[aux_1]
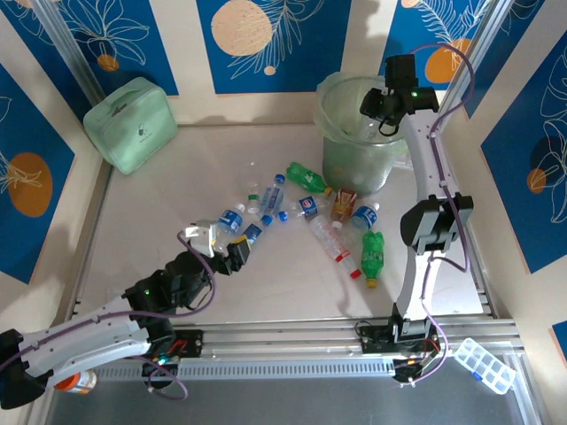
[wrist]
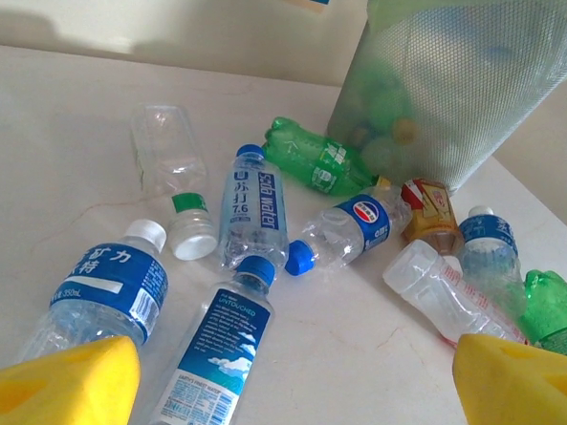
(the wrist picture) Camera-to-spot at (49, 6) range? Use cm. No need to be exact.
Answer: 49 cm
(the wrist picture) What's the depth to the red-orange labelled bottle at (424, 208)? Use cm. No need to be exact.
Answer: 42 cm
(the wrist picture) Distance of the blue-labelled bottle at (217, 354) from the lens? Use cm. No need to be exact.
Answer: 23 cm
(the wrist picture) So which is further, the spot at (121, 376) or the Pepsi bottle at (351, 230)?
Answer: The Pepsi bottle at (351, 230)
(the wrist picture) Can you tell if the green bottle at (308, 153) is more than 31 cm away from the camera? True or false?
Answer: True
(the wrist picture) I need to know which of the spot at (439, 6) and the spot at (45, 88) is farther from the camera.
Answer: The spot at (45, 88)
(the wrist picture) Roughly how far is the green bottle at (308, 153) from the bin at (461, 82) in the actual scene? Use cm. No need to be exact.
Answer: 17 cm
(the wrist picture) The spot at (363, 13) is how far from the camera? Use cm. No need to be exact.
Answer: 65 cm
